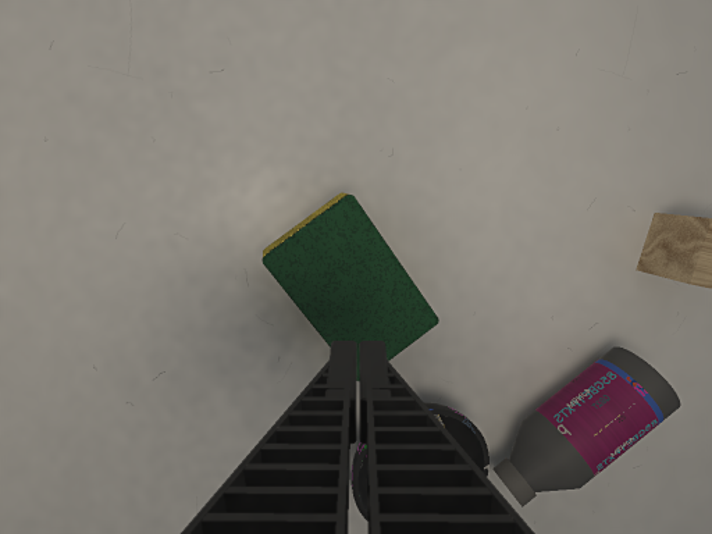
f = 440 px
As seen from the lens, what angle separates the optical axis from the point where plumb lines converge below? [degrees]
16°
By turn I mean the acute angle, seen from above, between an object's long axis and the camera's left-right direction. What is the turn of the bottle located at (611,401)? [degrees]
37°
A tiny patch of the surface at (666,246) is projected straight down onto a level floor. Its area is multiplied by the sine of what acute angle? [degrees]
0°
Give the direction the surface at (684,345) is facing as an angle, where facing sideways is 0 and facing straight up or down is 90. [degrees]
90°
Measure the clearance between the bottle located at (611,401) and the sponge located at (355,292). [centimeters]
11.1 centimetres
